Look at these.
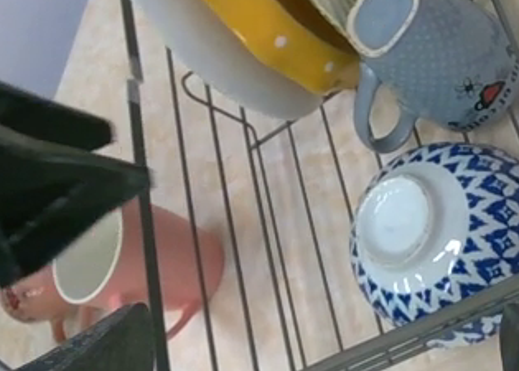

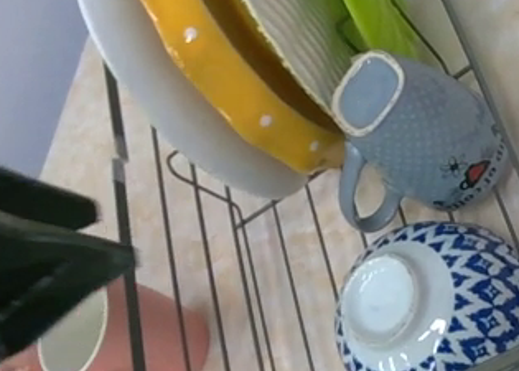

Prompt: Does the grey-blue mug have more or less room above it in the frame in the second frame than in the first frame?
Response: More.

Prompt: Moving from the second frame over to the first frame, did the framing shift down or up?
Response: Down.

